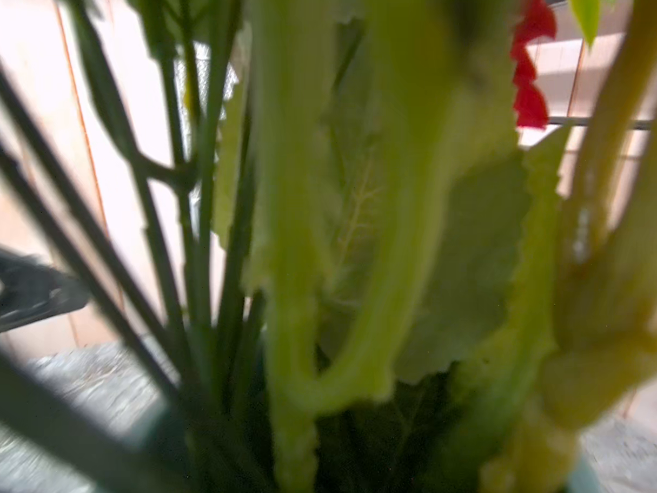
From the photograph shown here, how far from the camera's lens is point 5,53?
0.431 metres

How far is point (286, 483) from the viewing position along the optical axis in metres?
0.059

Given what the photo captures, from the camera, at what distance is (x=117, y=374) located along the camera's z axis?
41.9 centimetres

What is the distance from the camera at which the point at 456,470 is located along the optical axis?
0.067 m

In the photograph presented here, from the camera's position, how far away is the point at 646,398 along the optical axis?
0.342m

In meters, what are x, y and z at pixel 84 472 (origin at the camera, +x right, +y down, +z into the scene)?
(-0.031, 0.027, 0.046)

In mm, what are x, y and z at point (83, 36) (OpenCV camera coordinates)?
(-39, -31, 62)

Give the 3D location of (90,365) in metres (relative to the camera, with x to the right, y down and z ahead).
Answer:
(-0.280, 0.133, 0.435)

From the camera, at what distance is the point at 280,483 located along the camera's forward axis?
5.9 centimetres

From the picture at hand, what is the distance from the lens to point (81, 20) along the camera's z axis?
61mm

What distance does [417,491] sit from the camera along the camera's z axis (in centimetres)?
7.0

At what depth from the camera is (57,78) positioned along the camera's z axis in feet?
1.488
